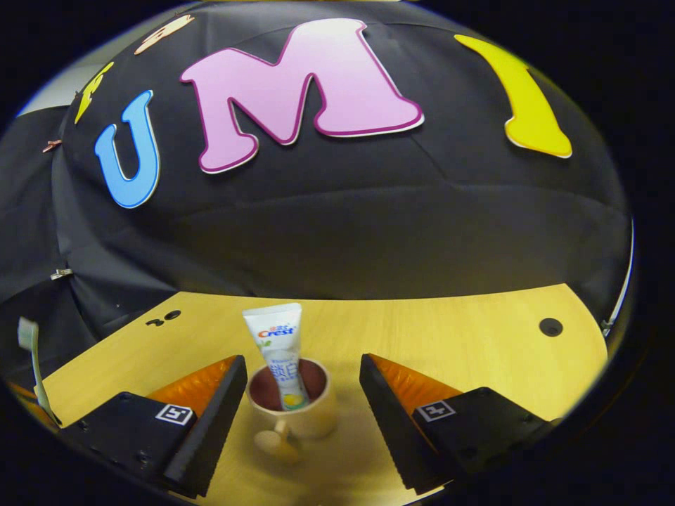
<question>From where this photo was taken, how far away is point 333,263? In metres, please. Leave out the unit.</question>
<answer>0.399</answer>
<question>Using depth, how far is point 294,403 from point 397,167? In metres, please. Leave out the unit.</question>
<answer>0.336</answer>
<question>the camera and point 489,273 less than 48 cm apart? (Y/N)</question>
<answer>Y</answer>
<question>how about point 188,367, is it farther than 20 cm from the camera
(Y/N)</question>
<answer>Y</answer>
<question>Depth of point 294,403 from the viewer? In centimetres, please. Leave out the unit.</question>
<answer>16.4</answer>
